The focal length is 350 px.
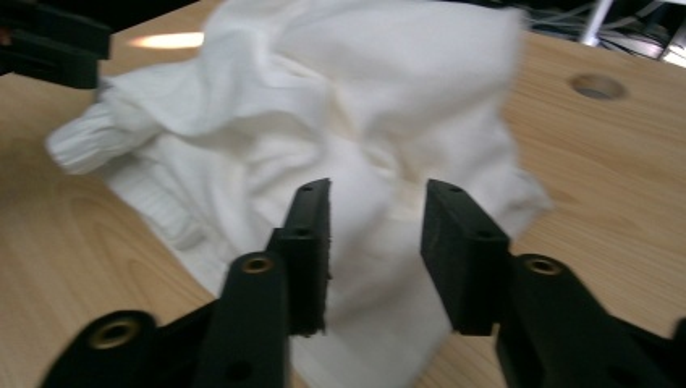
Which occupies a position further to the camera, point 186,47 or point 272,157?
point 186,47

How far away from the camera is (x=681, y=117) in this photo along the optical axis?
30.2cm

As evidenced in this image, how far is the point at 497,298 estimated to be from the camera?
7.5 cm

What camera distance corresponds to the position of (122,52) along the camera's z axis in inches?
17.14

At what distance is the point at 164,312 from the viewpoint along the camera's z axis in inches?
7.85

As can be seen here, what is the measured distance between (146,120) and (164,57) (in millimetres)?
254

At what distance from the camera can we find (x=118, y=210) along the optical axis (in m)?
0.253

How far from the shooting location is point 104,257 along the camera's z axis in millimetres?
226

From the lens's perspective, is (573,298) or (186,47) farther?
(186,47)

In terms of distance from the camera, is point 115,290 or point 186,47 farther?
point 186,47

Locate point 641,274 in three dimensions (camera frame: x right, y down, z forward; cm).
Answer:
(17.7, 4.8, 20.6)

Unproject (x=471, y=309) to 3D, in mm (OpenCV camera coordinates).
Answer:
(28, 25, 76)

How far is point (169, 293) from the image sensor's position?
0.207 metres

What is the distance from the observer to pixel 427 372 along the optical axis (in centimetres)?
17.3

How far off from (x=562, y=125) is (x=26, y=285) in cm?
41.0

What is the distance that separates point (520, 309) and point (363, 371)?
130mm

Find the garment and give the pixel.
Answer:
(340, 105)

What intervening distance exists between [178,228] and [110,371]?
0.190 m
